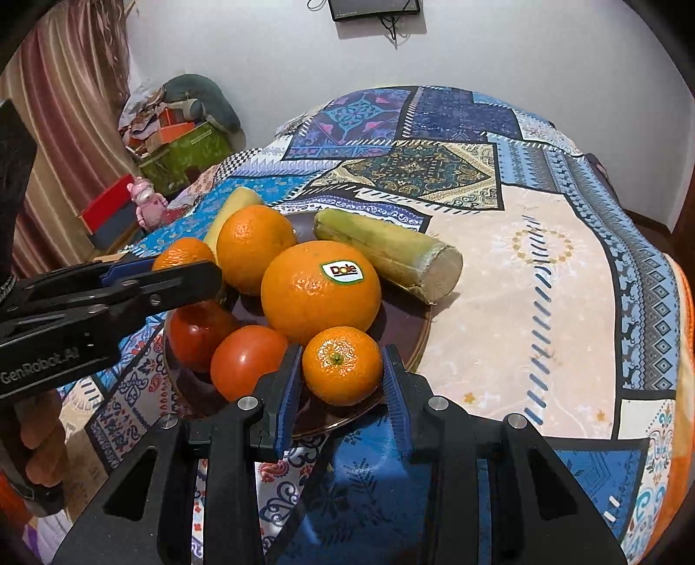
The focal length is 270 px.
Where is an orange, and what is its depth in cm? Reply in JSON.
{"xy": [317, 287], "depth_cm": 12.7}
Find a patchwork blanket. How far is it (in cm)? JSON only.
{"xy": [565, 322], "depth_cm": 12.6}
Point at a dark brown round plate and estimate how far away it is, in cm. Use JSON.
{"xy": [402, 322], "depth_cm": 15.8}
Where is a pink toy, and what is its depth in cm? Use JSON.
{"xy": [150, 203], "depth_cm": 75.9}
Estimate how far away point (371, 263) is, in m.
0.159
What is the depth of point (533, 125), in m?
0.324
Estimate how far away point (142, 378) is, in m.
0.158
